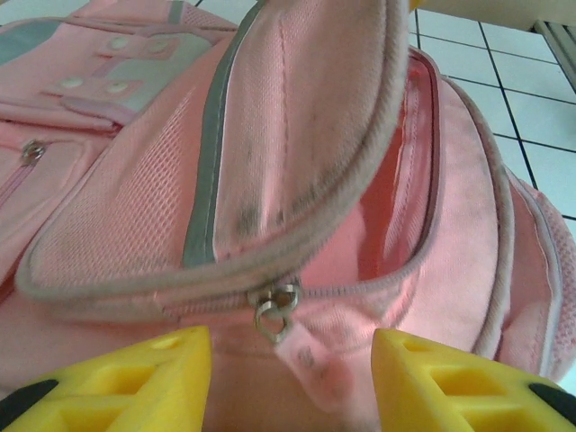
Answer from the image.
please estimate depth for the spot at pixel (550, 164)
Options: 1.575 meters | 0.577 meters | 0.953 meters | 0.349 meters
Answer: 0.349 meters
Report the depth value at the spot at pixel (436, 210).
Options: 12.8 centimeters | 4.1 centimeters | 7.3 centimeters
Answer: 12.8 centimeters
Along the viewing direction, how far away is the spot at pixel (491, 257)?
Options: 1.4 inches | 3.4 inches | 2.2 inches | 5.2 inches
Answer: 5.2 inches
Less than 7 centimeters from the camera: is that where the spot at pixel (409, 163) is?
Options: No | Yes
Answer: No
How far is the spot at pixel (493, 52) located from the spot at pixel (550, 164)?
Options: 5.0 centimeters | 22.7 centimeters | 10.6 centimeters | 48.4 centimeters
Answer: 22.7 centimeters
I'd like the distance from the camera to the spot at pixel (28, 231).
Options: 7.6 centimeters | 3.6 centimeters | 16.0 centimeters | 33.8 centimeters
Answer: 16.0 centimeters
